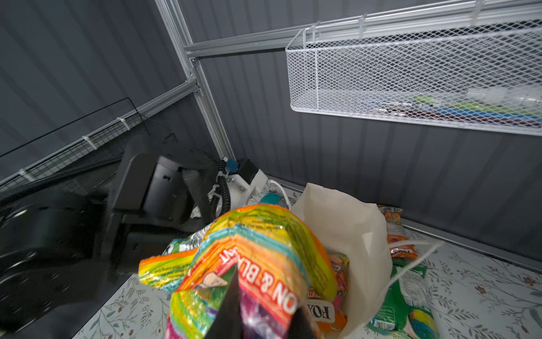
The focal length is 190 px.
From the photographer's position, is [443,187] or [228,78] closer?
[443,187]

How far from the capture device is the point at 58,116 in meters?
0.433

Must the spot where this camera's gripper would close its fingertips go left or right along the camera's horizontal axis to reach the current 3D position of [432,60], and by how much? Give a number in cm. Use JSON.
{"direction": "right", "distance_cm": 21.1}

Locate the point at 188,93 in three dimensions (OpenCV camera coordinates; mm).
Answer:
(-247, -230, 648)

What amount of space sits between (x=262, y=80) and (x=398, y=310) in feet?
1.924

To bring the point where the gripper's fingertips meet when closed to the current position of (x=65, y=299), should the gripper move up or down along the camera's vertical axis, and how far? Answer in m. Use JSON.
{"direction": "down", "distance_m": 0.041}

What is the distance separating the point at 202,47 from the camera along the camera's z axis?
0.565 metres

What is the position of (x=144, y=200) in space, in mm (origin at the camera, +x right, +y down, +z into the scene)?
(-99, 28, 161)

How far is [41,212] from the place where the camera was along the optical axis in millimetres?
145

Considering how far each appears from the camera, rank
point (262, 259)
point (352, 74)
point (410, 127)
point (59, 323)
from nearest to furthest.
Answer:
point (262, 259)
point (352, 74)
point (410, 127)
point (59, 323)

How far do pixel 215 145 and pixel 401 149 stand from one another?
650 millimetres

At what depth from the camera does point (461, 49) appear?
21.4 cm

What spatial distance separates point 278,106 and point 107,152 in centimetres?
48.6

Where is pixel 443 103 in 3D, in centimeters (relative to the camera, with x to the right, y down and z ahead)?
(24.9, -7.9, 25.9)

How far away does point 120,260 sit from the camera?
0.166m

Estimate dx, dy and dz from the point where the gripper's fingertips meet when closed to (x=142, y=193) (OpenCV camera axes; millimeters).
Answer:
(-97, -28, 63)

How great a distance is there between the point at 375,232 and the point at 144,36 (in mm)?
706

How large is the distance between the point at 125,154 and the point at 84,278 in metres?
0.091

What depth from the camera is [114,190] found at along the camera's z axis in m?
0.155

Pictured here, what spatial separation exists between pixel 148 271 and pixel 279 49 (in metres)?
0.492

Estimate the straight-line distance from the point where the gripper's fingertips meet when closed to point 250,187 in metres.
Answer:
0.167

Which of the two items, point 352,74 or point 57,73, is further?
point 57,73

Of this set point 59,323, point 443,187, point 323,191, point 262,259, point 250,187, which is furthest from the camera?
point 59,323

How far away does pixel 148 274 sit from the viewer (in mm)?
106

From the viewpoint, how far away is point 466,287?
1.322 feet

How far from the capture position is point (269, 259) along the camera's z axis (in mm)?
72
